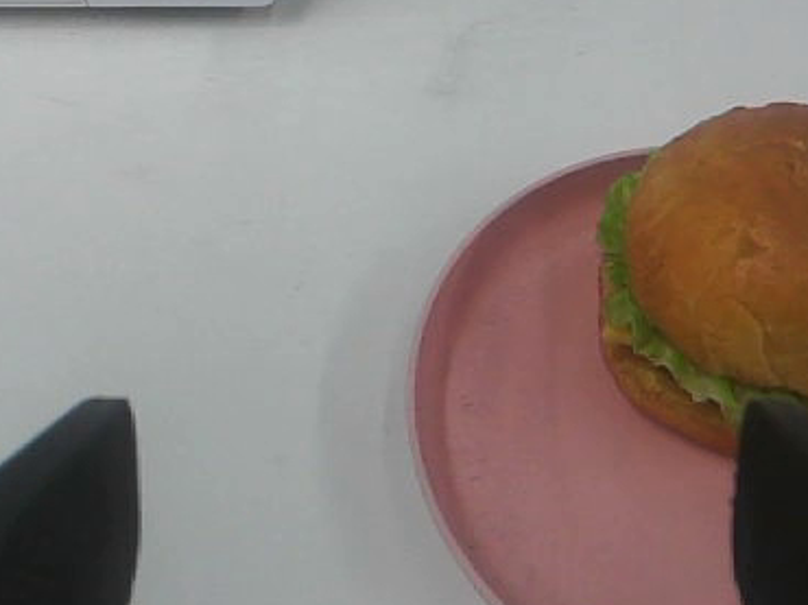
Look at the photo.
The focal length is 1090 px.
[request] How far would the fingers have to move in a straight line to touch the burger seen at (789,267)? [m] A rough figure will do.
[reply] 0.22 metres
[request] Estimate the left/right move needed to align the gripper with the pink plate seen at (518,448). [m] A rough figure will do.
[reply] Right by 0.03 metres
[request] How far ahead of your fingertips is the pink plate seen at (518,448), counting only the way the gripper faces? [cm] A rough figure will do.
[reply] 22 centimetres
